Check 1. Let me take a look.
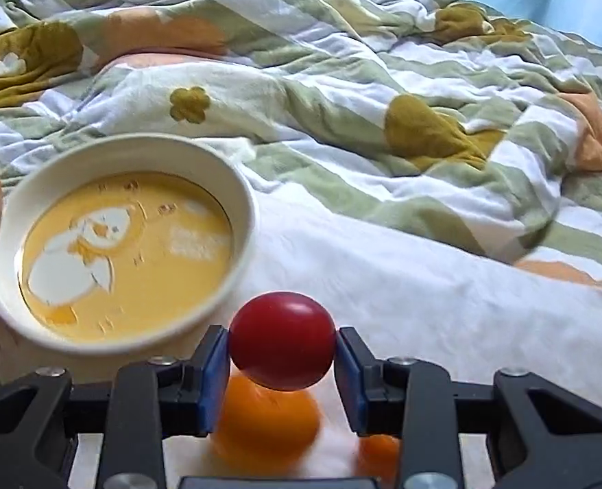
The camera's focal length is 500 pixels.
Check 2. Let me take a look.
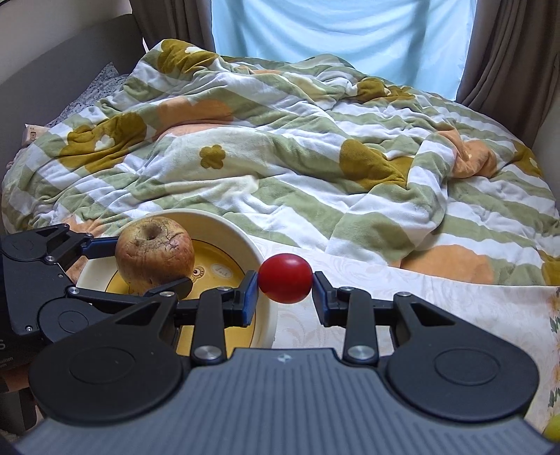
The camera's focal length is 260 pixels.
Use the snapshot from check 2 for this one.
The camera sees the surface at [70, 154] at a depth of 59.2 cm.
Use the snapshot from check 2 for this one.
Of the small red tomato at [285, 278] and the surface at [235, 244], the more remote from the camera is the surface at [235, 244].
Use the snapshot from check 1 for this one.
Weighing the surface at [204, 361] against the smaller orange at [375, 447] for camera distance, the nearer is the surface at [204, 361].
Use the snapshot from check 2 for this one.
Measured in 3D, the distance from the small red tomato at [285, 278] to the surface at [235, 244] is 11.1 cm.
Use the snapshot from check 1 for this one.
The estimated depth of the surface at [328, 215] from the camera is 40.2 cm.
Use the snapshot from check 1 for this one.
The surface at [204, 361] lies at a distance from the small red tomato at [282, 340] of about 2.3 cm.
